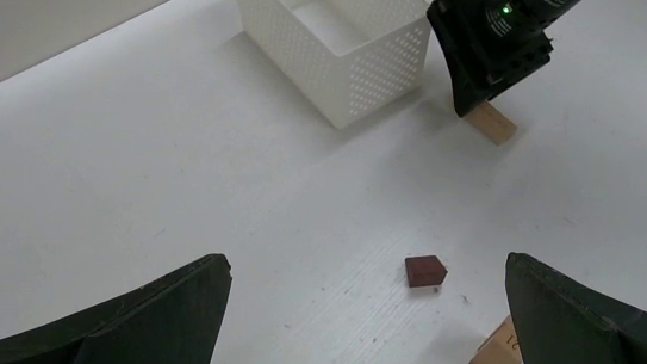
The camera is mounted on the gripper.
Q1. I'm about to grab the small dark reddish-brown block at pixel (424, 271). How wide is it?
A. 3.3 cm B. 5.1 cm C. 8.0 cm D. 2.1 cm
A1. A

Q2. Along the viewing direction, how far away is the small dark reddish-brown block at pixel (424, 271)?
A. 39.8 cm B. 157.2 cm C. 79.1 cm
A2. A

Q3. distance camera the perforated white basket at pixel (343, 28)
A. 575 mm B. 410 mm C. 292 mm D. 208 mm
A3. A

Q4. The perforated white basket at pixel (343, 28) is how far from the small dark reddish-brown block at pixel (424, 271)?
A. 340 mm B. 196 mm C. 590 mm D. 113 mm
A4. A

